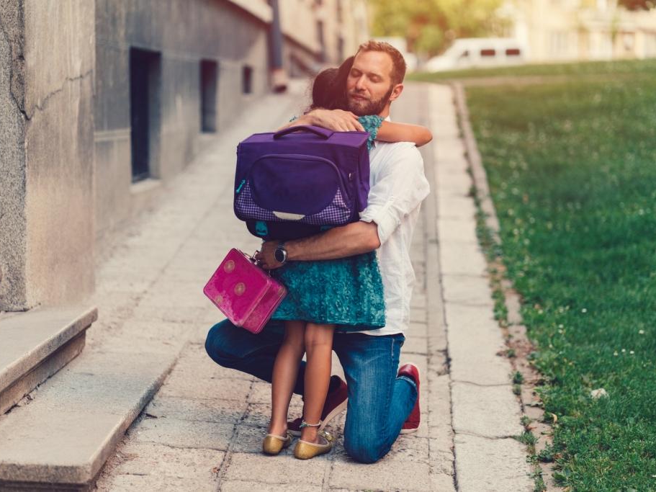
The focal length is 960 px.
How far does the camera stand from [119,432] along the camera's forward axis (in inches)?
160

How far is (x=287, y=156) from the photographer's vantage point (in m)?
3.72

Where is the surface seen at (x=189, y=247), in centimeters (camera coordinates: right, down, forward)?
(-110, 1, 762)

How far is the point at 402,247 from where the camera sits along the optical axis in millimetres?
4158

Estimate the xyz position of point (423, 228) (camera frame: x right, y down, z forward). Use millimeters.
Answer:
(842, -153, 8523)

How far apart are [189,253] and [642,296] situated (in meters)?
3.35

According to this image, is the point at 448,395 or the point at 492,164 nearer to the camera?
the point at 448,395

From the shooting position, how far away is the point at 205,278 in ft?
22.3

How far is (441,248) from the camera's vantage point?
779cm

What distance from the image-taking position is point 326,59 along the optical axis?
96.6 feet

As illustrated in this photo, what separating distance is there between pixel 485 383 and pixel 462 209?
3962 millimetres

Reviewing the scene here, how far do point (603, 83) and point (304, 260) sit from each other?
1411cm

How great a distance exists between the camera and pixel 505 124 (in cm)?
1344

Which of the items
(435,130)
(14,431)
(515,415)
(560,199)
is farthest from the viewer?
(435,130)

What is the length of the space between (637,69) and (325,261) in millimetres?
16536

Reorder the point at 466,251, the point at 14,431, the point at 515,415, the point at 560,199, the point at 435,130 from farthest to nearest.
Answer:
the point at 435,130 > the point at 560,199 > the point at 466,251 > the point at 515,415 > the point at 14,431

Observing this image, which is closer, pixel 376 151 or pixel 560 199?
pixel 376 151

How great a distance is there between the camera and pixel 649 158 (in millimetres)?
10424

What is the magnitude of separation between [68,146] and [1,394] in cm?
188

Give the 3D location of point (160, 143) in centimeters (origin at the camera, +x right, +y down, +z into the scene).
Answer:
(-164, -100, 937)

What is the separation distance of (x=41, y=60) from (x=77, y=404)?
1855 millimetres

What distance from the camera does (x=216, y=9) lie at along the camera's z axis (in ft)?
39.3
